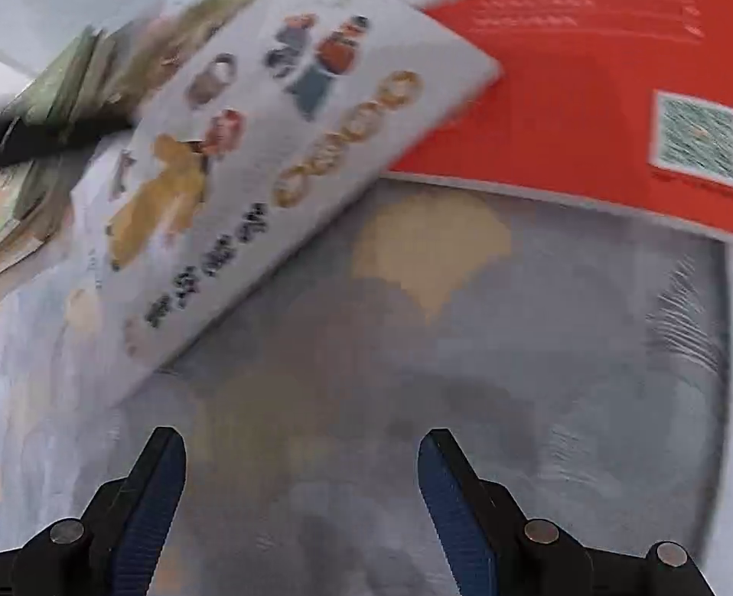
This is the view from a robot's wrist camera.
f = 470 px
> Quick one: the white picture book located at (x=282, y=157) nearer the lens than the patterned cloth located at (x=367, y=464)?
No.
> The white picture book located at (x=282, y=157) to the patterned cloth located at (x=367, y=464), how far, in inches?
That's roughly 4.6 inches.
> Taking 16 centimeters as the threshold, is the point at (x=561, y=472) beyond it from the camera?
No.
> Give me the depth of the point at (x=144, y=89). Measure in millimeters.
It's 254 millimeters away.
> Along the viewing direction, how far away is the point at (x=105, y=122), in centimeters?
The camera is 18.0 centimeters from the point at (x=105, y=122).
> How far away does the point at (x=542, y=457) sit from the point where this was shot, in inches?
The point at (x=542, y=457) sits about 4.4 inches away.
